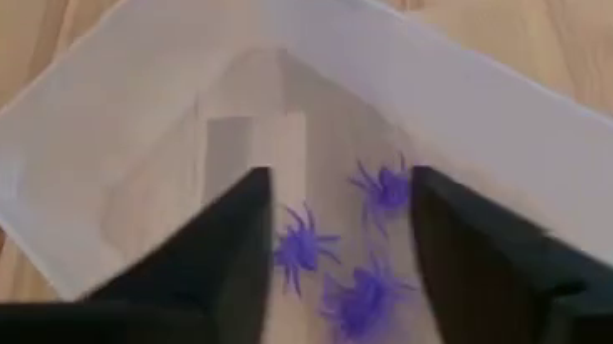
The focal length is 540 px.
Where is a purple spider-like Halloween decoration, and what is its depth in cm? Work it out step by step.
Position in the image: (356, 306)
Opposite edges: (328, 319), (404, 284)
Apparent span = √((404 - 328)² + (319 - 284)²) = 84 px
True span ≈ 2.9 cm
Distance = focal length × true span / apparent span = 540 × 2.9 / 84 = 18.6 cm
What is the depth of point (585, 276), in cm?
6.3
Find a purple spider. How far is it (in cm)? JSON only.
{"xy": [304, 246], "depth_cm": 20.4}
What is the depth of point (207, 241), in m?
0.072
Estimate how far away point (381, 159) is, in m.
0.215
